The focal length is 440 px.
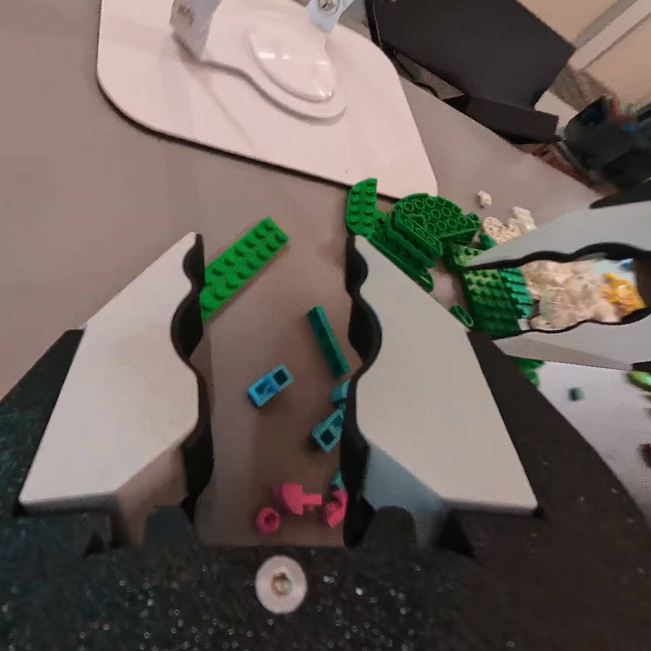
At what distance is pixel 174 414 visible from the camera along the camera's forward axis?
0.073 m

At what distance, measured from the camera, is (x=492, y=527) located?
0.214 feet

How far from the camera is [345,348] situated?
20.9 centimetres

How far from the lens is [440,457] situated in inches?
2.87

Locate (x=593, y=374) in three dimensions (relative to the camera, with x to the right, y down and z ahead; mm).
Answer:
(183, 31, 334)

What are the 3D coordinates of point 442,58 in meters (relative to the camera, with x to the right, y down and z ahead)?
(0.120, -0.287, 0.455)

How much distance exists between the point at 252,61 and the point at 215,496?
0.229 m

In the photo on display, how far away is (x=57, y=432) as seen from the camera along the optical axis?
6.8 centimetres

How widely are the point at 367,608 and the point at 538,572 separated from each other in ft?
0.078

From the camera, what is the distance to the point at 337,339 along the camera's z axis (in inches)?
7.79

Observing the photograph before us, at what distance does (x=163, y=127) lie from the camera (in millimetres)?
187

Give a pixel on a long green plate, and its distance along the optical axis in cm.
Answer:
[240,271], 18.3 cm

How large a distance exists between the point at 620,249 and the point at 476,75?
1.123ft

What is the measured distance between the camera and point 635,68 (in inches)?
167.10

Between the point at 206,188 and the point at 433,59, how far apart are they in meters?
0.377
